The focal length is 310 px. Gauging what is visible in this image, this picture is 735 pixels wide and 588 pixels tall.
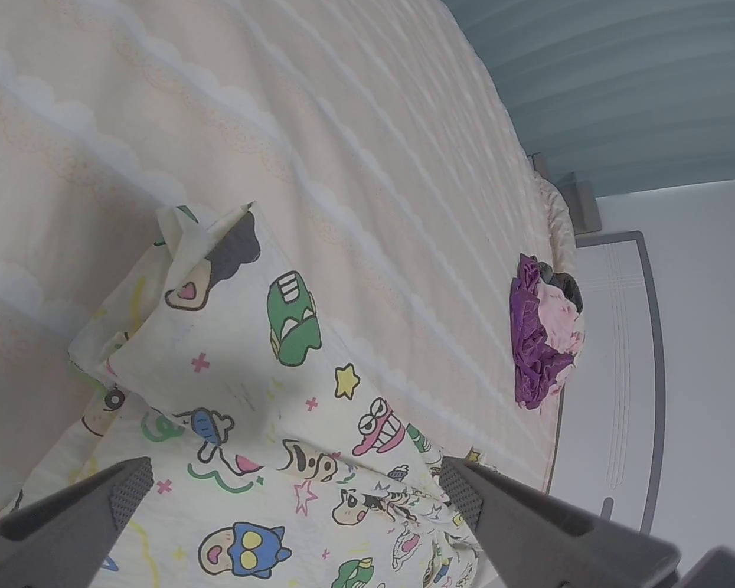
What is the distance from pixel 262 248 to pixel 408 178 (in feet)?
0.748

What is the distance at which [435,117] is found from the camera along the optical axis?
41.5 cm

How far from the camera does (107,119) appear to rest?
10.1 cm

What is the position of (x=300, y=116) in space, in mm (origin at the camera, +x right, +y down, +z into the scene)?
(-43, -129, 203)

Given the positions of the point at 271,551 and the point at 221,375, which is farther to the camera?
the point at 271,551

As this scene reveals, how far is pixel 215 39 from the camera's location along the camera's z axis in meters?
0.152

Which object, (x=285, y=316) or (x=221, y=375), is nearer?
(x=221, y=375)

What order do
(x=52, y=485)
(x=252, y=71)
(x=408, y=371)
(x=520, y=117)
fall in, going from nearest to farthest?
(x=52, y=485) < (x=252, y=71) < (x=408, y=371) < (x=520, y=117)

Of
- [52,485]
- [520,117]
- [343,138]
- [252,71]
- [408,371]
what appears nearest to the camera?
[52,485]

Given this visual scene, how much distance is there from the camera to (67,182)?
8.7cm

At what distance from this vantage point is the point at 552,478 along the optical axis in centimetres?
105.1

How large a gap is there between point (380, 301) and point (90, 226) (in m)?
0.203

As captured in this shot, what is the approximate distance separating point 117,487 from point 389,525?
22.4 cm

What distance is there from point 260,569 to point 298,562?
3.2 centimetres

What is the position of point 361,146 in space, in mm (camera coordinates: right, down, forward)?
(-2, -128, 256)

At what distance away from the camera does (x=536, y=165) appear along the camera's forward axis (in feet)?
4.932

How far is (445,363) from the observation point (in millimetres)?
336

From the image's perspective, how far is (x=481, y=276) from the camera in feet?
1.500

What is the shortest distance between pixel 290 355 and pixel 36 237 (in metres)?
0.129

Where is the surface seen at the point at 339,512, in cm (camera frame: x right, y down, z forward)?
(-1.3, 14.5, 17.6)

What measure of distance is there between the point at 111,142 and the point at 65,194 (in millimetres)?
35

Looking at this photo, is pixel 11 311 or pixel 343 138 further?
pixel 343 138

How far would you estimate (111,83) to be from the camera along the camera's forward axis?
0.335 feet
